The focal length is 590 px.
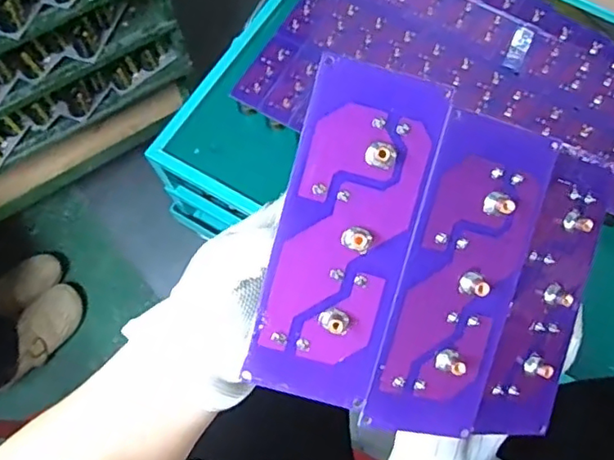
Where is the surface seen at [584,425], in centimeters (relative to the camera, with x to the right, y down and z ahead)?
(31.3, 22.1, 64.2)

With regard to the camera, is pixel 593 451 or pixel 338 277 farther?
pixel 593 451

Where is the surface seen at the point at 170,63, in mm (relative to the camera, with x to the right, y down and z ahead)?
(-269, -331, 1188)

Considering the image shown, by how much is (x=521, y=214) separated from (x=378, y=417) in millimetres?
106

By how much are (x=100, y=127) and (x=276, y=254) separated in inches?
43.66

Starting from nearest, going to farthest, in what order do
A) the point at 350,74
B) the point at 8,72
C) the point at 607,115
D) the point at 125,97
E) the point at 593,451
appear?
the point at 350,74, the point at 593,451, the point at 607,115, the point at 8,72, the point at 125,97

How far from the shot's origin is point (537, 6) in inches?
38.64

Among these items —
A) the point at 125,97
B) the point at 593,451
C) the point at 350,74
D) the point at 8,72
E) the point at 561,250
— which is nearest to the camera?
the point at 350,74

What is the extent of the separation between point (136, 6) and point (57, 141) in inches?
11.99

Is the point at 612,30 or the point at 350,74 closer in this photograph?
the point at 350,74

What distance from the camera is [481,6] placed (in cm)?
98.2

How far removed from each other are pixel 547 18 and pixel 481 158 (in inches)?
34.04

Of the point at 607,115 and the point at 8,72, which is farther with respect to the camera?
the point at 8,72

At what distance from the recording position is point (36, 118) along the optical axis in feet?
3.694

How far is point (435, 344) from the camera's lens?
24.8 centimetres

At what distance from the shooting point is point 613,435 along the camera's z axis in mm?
614

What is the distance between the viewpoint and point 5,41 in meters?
0.925

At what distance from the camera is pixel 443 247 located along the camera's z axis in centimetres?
24.0

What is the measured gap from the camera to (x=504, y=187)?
0.241m

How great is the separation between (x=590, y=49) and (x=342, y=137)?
0.877 meters

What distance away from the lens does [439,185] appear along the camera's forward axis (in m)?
0.235

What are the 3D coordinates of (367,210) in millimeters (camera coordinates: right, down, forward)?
(25, -8, 237)

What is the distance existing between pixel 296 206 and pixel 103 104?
3.385 ft
